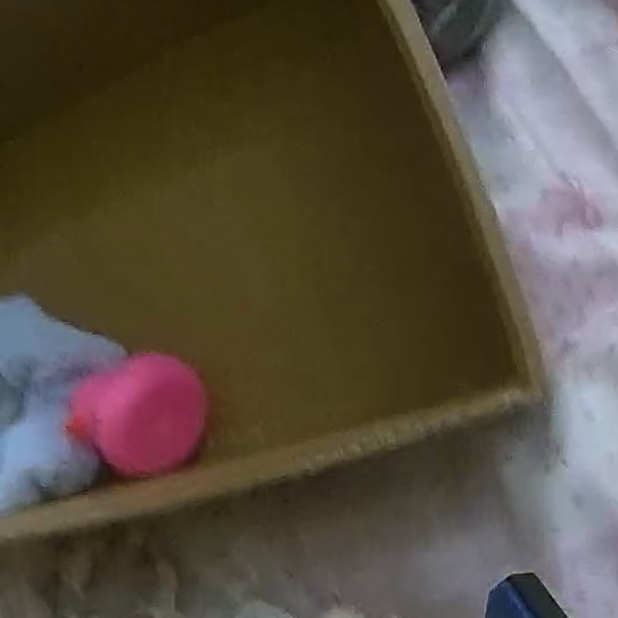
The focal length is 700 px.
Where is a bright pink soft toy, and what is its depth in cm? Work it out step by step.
Pixel: (140, 414)
Opposite edges: (88, 444), (203, 387)
Apparent span = √((203 - 88)² + (444 - 387)²) = 128 px
Actual span ≈ 4.6 cm
Distance = focal length × actual span / apparent span = 700 × 4.6 / 128 = 25.2 cm
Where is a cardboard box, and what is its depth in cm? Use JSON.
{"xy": [172, 117], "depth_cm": 27.4}
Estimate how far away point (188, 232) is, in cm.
27.2
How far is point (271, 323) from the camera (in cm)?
25.5
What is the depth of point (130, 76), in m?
0.281
